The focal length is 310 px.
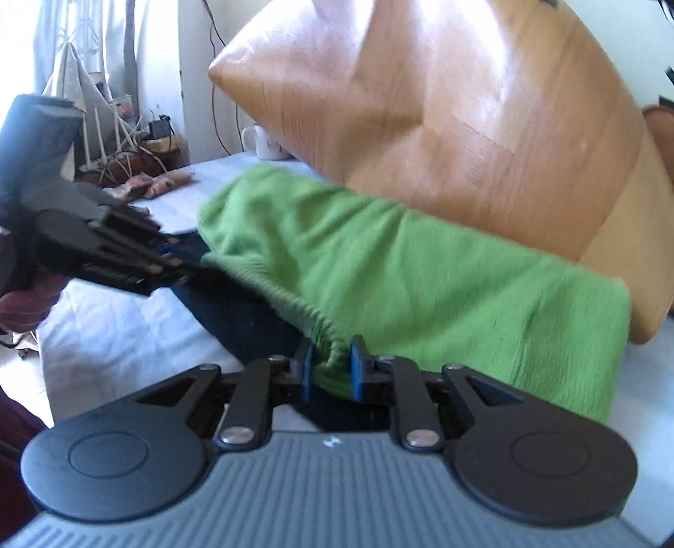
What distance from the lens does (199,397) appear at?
69 mm

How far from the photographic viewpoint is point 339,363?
140 millimetres

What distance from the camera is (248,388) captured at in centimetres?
7.5

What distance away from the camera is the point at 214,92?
0.73 m

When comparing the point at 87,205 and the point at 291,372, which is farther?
the point at 87,205

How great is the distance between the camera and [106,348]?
0.23 metres

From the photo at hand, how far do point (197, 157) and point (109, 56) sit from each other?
61.8 cm

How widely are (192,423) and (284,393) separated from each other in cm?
3.2

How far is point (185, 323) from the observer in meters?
0.26

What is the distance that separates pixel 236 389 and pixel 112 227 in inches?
9.19

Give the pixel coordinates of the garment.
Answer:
[421,274]

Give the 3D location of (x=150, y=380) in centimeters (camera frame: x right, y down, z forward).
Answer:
(-13.6, 8.4, 20.2)

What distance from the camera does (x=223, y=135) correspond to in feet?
2.64

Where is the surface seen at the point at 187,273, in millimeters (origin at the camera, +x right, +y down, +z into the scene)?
(-118, 3, 247)

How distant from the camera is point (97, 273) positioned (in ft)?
0.55

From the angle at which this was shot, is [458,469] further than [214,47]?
No

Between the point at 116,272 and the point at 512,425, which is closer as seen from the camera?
the point at 512,425

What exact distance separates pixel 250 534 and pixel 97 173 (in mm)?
860
